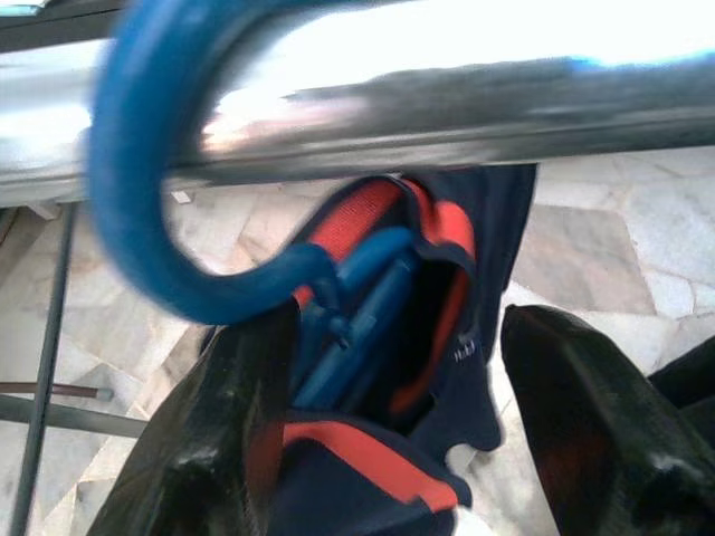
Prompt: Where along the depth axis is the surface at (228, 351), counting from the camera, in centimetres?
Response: 7.0

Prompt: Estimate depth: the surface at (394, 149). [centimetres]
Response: 7.8

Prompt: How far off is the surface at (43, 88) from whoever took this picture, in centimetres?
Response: 8.4

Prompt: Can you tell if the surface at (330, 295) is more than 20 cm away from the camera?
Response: no

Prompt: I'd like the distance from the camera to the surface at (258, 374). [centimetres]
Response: 6.8

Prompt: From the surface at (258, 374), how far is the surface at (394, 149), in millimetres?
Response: 43

